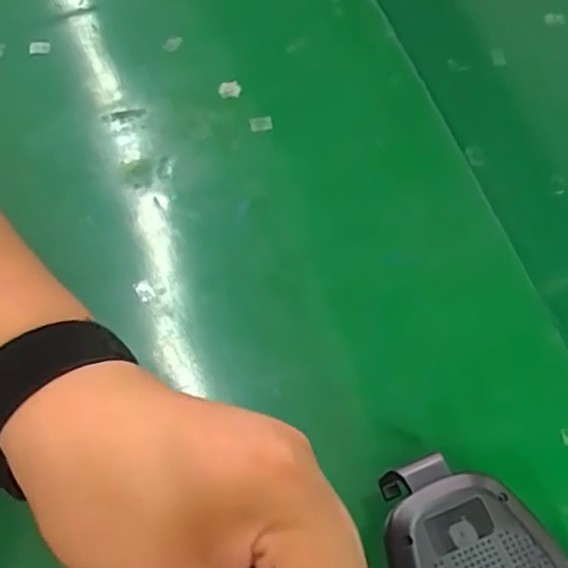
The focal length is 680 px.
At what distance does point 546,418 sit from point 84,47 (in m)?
0.35

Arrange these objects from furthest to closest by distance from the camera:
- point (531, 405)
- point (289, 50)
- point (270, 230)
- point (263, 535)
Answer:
point (289, 50)
point (270, 230)
point (531, 405)
point (263, 535)

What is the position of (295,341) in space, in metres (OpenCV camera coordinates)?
(0.006, 0.031, 0.354)

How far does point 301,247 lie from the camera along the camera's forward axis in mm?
380

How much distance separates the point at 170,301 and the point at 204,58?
165 millimetres

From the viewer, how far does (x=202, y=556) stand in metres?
0.20

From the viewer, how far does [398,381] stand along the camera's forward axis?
34.7 cm

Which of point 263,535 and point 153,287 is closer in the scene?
point 263,535

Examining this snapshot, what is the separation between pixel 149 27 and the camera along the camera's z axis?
45.1 cm

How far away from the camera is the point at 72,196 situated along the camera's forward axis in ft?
1.28

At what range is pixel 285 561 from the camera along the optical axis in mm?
191

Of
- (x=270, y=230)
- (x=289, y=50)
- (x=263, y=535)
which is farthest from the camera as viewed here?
(x=289, y=50)

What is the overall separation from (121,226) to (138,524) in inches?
8.54

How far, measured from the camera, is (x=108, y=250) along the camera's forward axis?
0.37 metres

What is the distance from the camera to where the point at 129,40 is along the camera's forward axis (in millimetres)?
451

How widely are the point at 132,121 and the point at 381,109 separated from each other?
0.15 m

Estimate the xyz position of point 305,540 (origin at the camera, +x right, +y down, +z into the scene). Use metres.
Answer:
(0.006, 0.075, 0.191)

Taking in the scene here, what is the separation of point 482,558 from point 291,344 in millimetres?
147

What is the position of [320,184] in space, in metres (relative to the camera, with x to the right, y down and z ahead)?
(0.021, -0.056, 0.399)

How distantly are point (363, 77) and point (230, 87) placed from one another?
8.0 cm

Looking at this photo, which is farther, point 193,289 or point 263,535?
point 193,289

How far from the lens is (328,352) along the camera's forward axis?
0.35m

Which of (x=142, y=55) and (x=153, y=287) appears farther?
(x=142, y=55)
